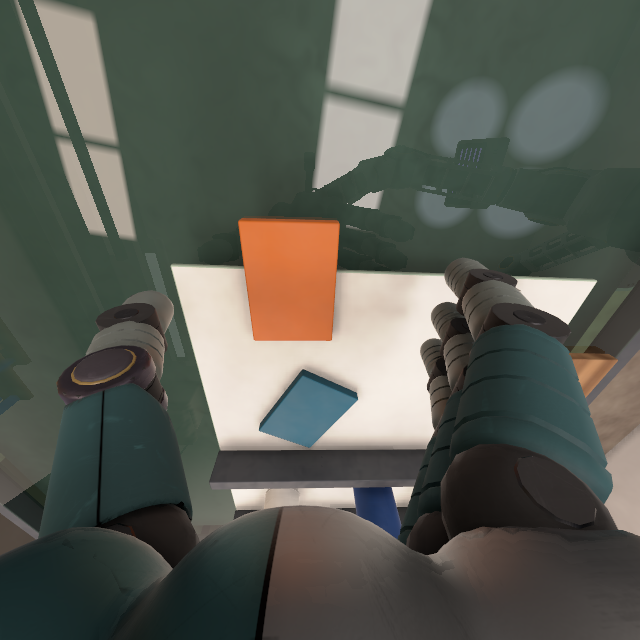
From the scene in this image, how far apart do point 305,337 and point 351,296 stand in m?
0.069

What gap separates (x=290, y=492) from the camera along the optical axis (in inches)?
18.76

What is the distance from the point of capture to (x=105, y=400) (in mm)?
97

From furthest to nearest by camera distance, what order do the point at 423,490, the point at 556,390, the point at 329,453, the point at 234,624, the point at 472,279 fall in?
the point at 329,453 → the point at 472,279 → the point at 423,490 → the point at 556,390 → the point at 234,624

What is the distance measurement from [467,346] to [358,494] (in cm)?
37.6

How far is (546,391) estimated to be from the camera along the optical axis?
0.222 feet

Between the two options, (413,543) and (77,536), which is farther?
(413,543)

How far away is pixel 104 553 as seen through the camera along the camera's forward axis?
4.6 cm

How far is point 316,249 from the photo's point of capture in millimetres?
232

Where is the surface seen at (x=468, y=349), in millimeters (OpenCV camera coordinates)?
(88, 18, 148)

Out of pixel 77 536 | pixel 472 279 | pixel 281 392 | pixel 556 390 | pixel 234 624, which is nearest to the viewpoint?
pixel 234 624

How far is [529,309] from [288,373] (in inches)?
10.57

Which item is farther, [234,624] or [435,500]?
[435,500]

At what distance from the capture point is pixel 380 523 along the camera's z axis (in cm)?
36.4

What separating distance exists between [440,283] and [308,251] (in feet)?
0.487

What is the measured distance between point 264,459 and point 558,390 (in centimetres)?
42.0

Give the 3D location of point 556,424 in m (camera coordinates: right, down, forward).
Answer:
(0.056, 0.025, 0.059)

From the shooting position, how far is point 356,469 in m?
0.395

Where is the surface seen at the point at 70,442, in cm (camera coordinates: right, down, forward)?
(-8.5, 4.2, 8.5)

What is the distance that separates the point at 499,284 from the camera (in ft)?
0.447

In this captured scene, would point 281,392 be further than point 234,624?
Yes

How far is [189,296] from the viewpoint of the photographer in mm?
268

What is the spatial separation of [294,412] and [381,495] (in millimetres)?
204
